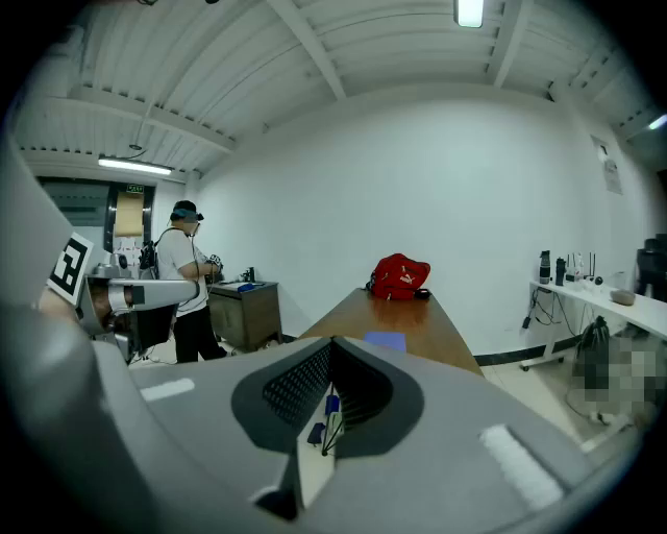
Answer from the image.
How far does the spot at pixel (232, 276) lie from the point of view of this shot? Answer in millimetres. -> ~2005 millimetres.
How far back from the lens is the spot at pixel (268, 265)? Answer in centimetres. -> ~171.7 centimetres.
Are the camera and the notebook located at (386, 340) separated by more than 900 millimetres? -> No.
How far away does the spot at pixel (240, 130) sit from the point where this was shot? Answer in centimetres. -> ~166.8 centimetres.
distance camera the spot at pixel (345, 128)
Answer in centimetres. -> ~124.6 centimetres.
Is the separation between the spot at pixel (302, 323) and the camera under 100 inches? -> Yes.
